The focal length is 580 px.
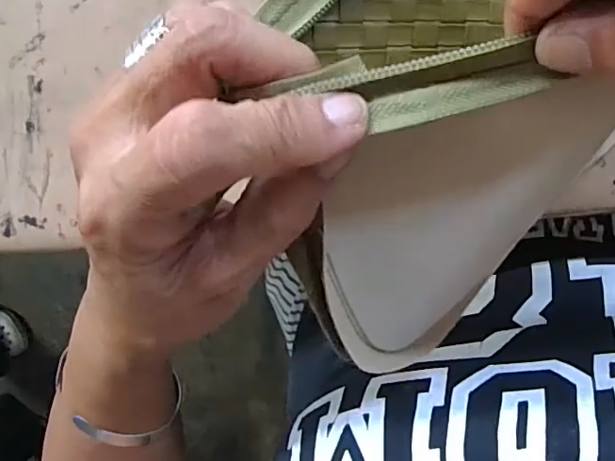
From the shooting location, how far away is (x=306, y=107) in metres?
0.121

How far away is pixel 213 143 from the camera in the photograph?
0.106 metres

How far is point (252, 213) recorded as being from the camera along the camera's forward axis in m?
0.138

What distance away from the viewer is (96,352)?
0.621 feet

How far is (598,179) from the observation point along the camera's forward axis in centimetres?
20.9

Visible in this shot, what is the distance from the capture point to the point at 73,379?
0.701 ft
